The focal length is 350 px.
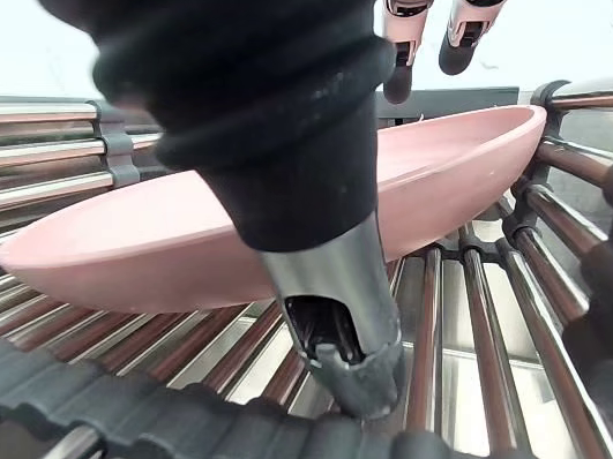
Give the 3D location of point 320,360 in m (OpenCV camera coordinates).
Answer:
(0.003, 0.029, 0.077)

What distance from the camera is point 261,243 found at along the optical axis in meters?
0.066

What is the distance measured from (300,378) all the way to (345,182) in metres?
0.067

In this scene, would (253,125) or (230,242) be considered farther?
(230,242)

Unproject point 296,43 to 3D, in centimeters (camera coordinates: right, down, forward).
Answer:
(-0.1, -2.5, 4.7)

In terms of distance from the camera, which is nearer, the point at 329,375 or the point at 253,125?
the point at 253,125

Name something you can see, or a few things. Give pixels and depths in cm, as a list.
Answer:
- pink dish (186, 236): 7.8 cm

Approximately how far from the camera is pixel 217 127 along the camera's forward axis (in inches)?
2.02

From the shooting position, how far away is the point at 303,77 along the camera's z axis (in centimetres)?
4.9

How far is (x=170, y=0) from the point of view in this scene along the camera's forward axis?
42 mm

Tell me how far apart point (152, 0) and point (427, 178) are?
0.066 metres

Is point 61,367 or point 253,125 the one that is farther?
point 61,367

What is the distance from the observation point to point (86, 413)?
75mm

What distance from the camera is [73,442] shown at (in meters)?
0.069

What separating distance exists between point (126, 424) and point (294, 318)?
1.59 inches

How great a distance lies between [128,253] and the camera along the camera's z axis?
0.080 m

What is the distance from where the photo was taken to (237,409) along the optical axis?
7.9 cm

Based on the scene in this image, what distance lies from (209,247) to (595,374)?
3.52 inches
